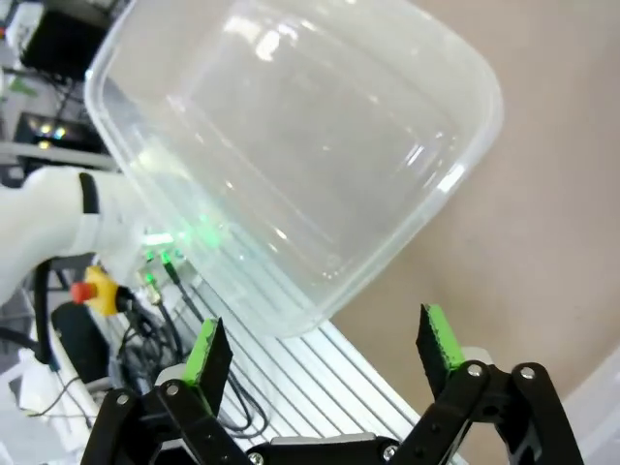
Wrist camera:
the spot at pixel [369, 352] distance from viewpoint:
0.28m
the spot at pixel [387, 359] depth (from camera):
0.27m
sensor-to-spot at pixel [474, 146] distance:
0.16m
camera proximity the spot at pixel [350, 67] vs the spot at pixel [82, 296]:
the spot at pixel [350, 67]
